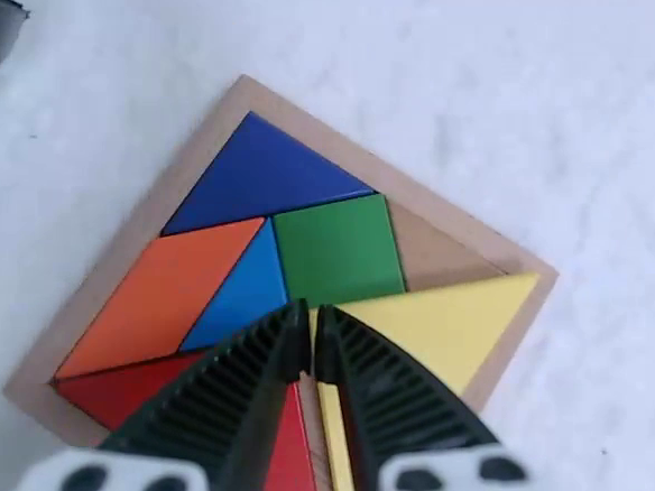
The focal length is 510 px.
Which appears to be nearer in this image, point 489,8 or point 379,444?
point 379,444

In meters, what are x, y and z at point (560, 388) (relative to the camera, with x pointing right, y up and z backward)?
(0.075, -0.046, -0.169)

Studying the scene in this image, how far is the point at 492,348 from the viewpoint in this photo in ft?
0.516

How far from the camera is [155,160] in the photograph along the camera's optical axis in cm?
16.8

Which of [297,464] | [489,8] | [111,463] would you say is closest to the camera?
[111,463]

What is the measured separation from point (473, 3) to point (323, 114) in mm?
71

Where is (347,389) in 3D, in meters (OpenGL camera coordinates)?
(0.004, -0.027, -0.098)

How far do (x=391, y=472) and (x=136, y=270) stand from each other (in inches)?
4.20

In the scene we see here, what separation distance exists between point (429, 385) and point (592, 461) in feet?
0.340

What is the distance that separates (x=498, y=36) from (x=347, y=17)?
56 millimetres

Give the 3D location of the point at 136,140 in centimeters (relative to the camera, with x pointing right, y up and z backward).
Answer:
(-6.4, 3.5, -17.0)

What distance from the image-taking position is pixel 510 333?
0.159 m

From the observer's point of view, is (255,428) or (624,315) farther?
(624,315)

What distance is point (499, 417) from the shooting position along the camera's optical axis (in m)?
0.167

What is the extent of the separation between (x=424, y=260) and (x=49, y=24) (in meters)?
0.153

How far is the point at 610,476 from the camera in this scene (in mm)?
165

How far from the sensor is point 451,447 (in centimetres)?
8.2

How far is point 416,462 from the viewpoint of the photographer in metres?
0.077

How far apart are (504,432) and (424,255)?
62 mm

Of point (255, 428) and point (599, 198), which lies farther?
point (599, 198)

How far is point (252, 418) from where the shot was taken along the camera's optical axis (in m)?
0.091

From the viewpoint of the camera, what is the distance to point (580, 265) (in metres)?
0.176

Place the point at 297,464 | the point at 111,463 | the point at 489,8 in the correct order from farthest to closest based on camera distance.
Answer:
the point at 489,8 > the point at 297,464 > the point at 111,463
